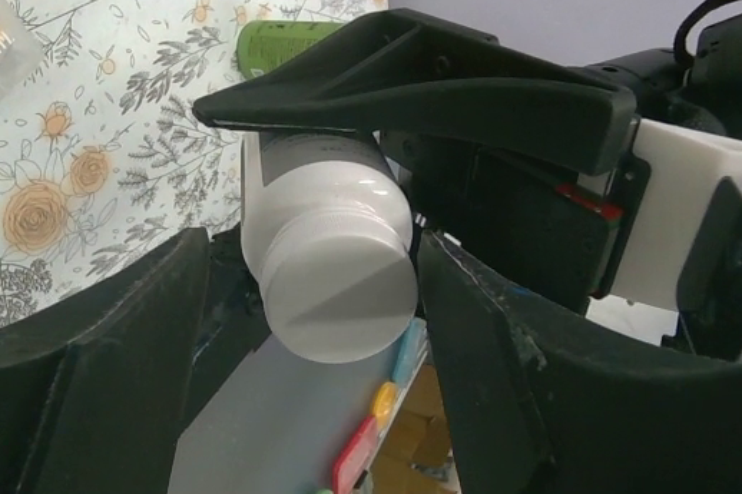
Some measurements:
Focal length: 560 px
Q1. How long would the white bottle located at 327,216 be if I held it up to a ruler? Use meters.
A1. about 0.064 m

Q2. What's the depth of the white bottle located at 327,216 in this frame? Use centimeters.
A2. about 13.8 cm

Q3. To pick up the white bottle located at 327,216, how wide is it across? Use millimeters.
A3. about 45 mm

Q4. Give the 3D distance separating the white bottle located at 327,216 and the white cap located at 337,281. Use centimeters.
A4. about 1.6 cm

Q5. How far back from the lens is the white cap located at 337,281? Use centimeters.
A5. about 13.8 cm

